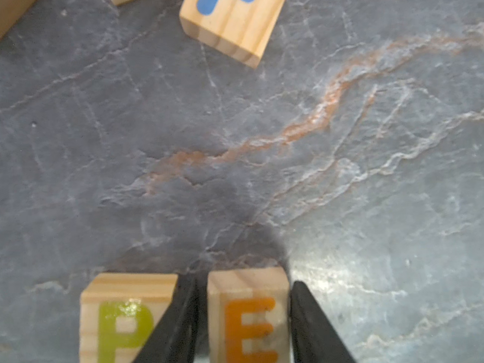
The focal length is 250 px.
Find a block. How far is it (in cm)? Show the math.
Pixel: (248, 294)
Edge pixels: (208, 324), (287, 320)
Apparent size = √((287 − 208)² + (324 − 320)²) = 79 px
Actual size ≈ 2.7 cm
Distance = focal length × actual size / apparent size = 250 × 2.7 / 79 = 8.5 cm
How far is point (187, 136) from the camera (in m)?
0.10
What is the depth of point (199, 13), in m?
0.08
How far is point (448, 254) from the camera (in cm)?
10.8
